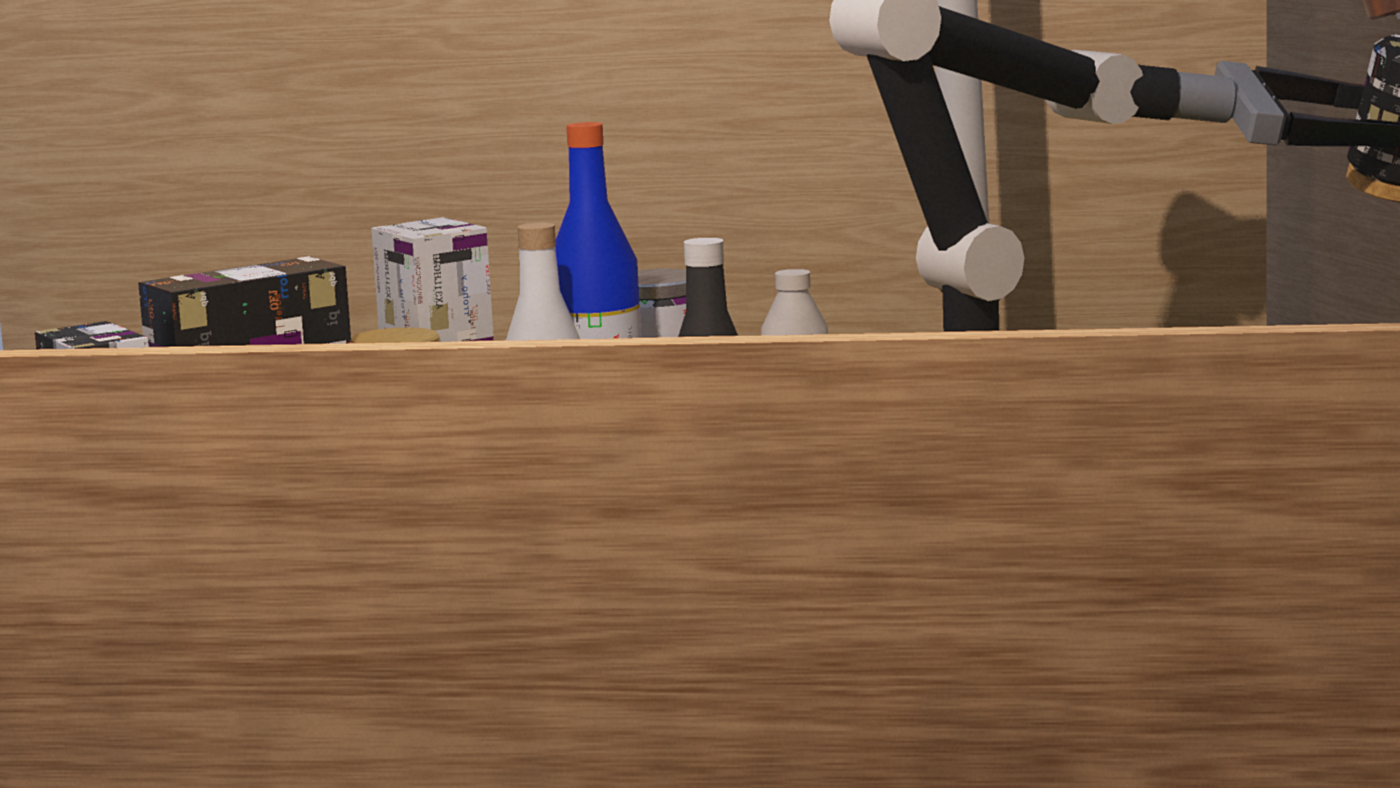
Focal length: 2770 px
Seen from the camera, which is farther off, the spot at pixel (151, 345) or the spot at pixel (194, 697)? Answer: I'd go with the spot at pixel (151, 345).
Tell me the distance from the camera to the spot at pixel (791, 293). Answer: Estimated at 2.37 m.
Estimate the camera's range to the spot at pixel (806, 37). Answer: Looks like 2.70 m.
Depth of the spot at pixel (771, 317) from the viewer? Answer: That's 2.37 m.
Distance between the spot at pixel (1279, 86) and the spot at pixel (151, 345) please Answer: Just about 1.03 m.
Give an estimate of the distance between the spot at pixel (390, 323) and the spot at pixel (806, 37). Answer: That's roughly 0.56 m.
